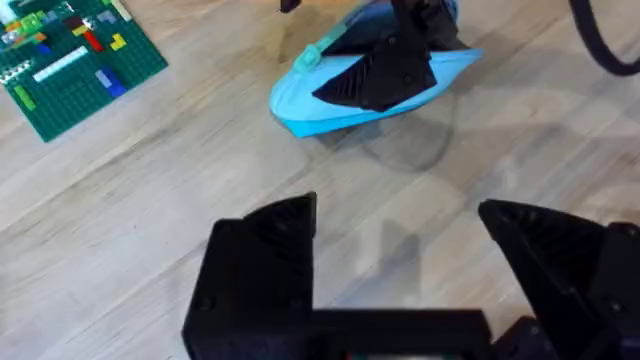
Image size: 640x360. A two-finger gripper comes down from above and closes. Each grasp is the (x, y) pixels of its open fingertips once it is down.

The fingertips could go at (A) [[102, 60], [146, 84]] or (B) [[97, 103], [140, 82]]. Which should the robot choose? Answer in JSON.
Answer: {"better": "B", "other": "slips"}

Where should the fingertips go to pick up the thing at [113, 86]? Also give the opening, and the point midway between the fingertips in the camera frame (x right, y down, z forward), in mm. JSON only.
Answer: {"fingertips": [[97, 90], [127, 73]], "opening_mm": 38, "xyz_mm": [-235, -117, 420]}

